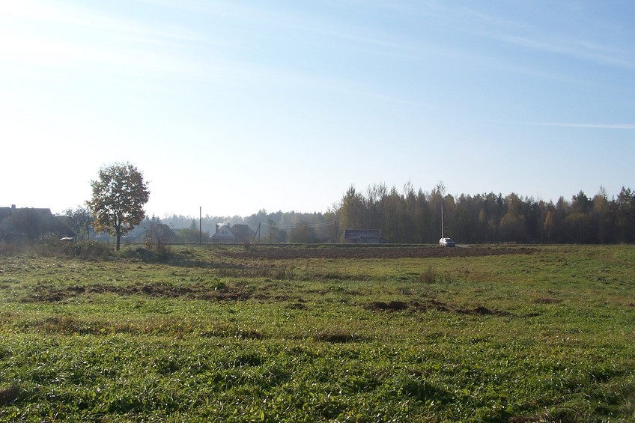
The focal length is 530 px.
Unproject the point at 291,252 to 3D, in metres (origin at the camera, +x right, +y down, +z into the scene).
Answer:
(-2.95, 4.70, 60.12)

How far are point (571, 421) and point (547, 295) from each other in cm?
1611

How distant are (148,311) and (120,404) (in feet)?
27.3

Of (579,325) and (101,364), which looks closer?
(101,364)

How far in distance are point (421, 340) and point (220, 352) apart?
419 cm

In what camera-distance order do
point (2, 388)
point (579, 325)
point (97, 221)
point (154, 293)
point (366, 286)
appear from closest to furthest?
point (2, 388)
point (579, 325)
point (154, 293)
point (366, 286)
point (97, 221)

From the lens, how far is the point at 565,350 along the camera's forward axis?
31.6 feet

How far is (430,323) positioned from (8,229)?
246ft

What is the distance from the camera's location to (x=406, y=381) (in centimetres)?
717

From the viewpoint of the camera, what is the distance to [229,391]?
6.73m

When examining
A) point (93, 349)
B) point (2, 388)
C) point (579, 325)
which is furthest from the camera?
point (579, 325)

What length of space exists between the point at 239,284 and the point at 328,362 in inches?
587

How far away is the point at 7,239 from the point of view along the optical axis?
57.4 metres

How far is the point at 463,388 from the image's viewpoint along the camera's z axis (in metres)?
7.16

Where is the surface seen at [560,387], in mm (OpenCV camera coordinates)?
(3409, 2469, 7387)

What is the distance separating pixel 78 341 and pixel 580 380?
8067 mm

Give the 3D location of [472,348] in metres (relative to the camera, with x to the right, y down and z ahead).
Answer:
(2.84, 2.50, 9.62)

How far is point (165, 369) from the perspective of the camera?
7.55 metres

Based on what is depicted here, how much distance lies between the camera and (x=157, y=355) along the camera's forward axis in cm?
803

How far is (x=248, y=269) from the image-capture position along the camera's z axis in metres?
31.3

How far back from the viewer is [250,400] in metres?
6.56

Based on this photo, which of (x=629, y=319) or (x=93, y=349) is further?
(x=629, y=319)

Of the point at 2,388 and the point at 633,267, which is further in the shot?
the point at 633,267
